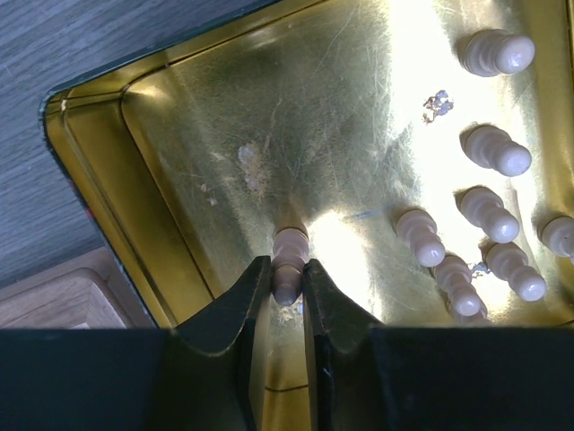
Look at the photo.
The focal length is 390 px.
What depth does the camera see the point at (22,166) at (millimeters)?

177 mm

The point at (350,326) from the point at (22,166), distance (millimeters)?

171 mm

From the camera, how far is the point at (213,309) (millimeters)?

92 mm

What depth does the camera see the point at (484,256) at (millimeters)?

172 mm

